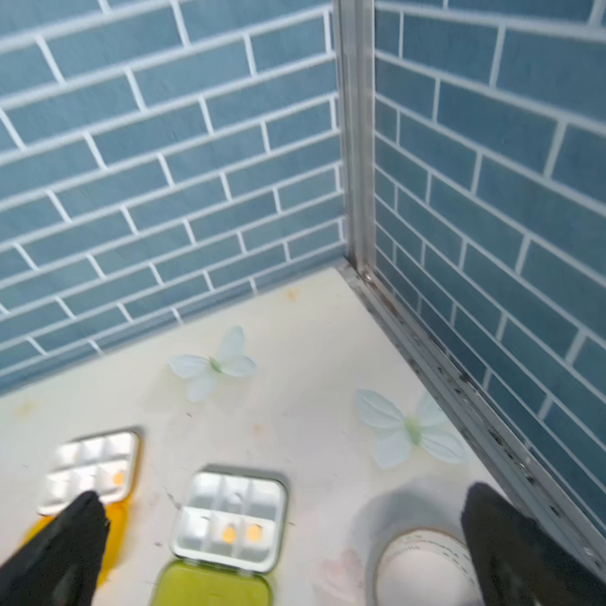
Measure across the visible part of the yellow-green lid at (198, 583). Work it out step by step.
Real span ≈ 9.3 cm
Opposite edges: (158, 583), (266, 583)
Span in pixels = 266 − 158 = 108 px
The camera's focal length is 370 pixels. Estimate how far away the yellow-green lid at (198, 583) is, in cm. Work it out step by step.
Depth = focal length × real span / span in pixels = 370 × 9.3 / 108 = 31.9 cm
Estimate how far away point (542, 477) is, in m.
0.338
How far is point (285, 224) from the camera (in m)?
0.516
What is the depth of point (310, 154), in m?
0.466
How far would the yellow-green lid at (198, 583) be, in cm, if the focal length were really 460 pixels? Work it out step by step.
Depth = focal length × real span / span in pixels = 460 × 9.3 / 108 = 39.6 cm
